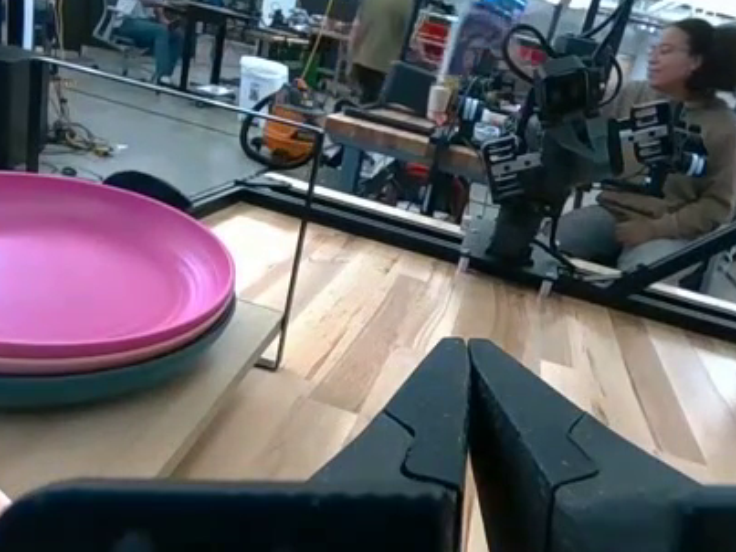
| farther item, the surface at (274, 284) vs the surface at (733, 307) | the surface at (733, 307) |
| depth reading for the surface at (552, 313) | 68.4 cm |
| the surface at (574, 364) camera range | 56.6 cm |
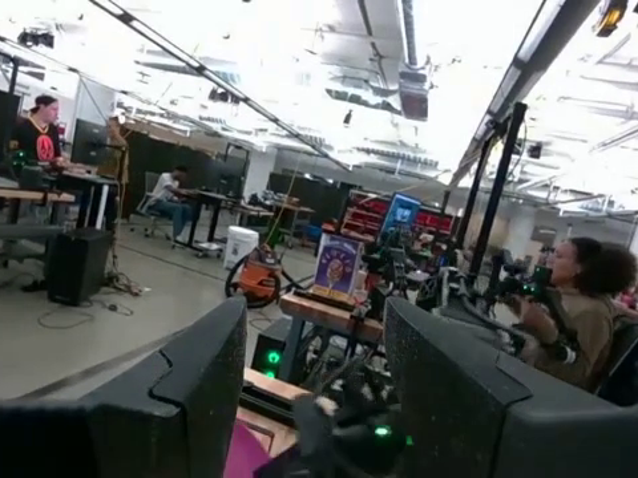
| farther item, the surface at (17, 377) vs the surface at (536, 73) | the surface at (536, 73) |
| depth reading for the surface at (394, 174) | 580.1 cm |
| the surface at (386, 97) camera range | 550.8 cm |
